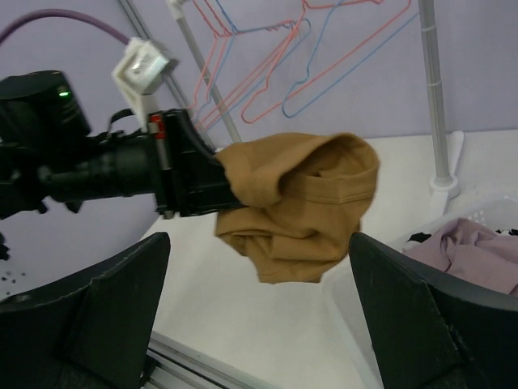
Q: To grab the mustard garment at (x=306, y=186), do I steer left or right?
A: For the mustard garment at (x=306, y=186), it's right.
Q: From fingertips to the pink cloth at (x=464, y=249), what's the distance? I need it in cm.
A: Close to 37.2 centimeters.
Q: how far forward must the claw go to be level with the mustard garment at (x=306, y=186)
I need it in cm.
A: 10.3 centimeters ahead.
